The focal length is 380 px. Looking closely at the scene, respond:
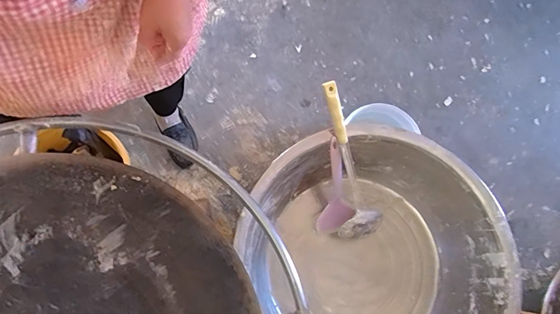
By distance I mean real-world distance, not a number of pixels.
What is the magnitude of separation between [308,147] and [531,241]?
0.834 m

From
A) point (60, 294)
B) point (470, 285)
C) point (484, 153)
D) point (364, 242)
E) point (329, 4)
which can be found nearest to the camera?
point (60, 294)

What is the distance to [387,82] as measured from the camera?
129.0cm

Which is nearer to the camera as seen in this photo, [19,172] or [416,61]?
[19,172]

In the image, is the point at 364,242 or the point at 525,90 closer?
the point at 364,242

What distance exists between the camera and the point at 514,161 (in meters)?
1.187

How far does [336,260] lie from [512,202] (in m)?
0.639

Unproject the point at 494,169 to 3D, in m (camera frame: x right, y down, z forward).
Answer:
(0.665, 0.037, 1.180)

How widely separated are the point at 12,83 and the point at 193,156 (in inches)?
10.53

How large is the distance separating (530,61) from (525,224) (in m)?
0.575

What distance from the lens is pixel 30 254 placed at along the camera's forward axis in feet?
1.646

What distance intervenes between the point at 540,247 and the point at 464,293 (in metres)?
0.499

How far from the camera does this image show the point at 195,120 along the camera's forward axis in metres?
1.183

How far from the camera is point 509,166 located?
46.55 inches

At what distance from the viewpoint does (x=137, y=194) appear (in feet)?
1.764

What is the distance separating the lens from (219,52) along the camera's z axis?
4.141ft

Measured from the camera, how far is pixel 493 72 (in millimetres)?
1317

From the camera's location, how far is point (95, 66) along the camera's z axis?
612mm

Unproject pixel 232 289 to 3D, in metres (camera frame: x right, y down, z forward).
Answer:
(-0.064, 0.182, 0.522)

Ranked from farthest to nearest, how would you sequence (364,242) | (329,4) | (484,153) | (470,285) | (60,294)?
1. (329,4)
2. (484,153)
3. (364,242)
4. (470,285)
5. (60,294)

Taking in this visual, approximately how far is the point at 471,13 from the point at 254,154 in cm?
95.1

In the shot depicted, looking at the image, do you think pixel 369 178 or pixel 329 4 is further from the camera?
pixel 329 4

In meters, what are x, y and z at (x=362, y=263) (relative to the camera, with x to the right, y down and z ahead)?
(0.194, 0.252, 0.898)
